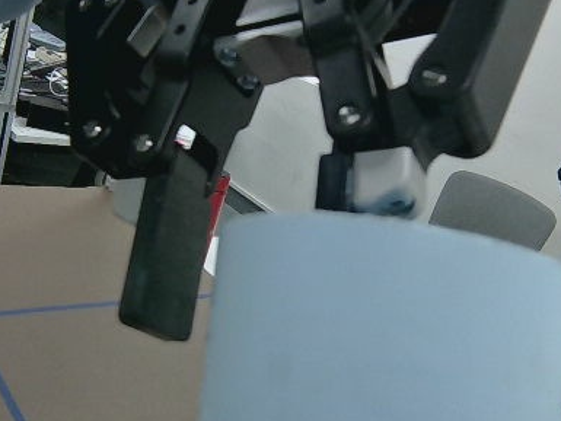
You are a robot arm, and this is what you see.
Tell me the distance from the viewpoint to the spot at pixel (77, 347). Approx. 81.8 cm
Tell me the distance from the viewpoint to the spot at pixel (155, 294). Approx. 18.7 cm
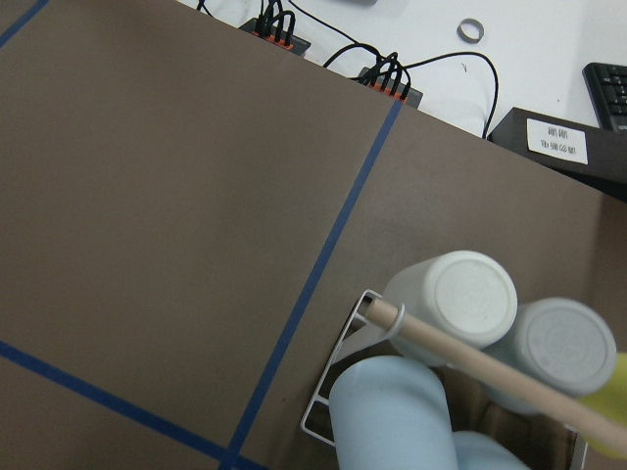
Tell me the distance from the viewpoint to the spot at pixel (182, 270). Approx. 40.3 cm
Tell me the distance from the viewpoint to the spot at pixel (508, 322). Approx. 26.1 cm
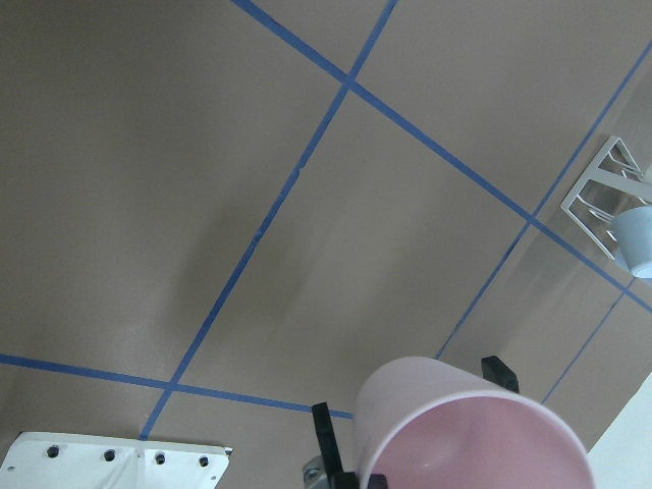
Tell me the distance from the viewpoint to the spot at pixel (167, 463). Approx. 58.4 cm
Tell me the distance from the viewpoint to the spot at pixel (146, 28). Approx. 38.6 cm
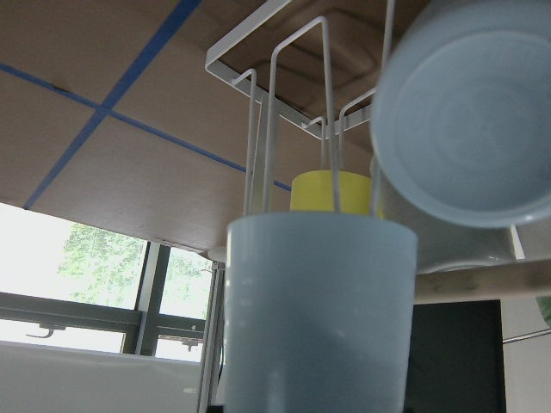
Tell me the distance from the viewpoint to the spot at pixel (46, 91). Approx. 34.5 cm
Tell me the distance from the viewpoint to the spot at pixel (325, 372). Approx. 9.7 cm
